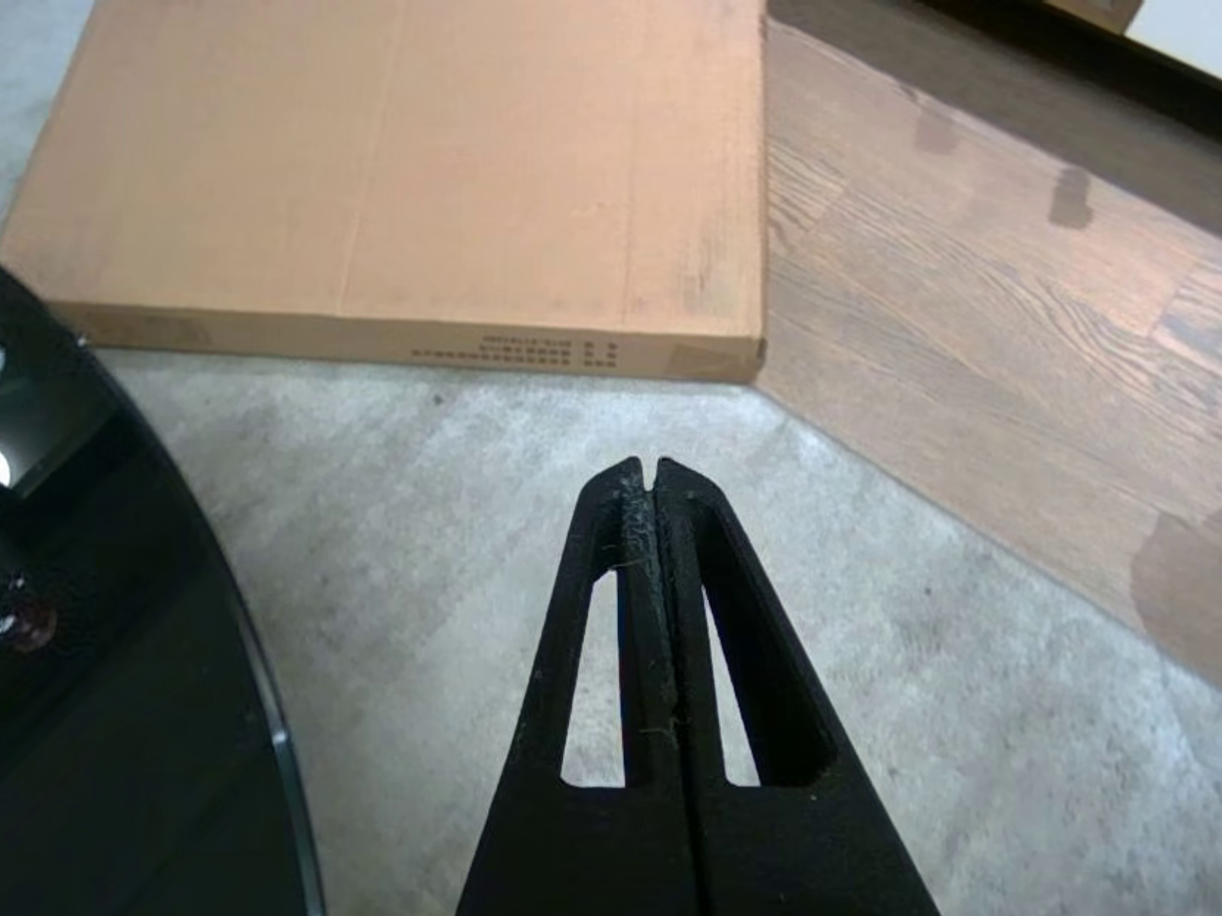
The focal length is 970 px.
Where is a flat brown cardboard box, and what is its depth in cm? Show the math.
Location: (405, 160)
Edge pixels: (18, 188), (765, 191)
Apparent span = √((765 - 18)² + (191 - 188)²) = 747 px
Actual span ≈ 70.1 cm
Depth = focal length × actual span / apparent span = 970 × 70.1 / 747 = 91.0 cm
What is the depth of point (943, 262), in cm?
95.1
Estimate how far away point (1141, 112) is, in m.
1.02
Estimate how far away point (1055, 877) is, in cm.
71.3
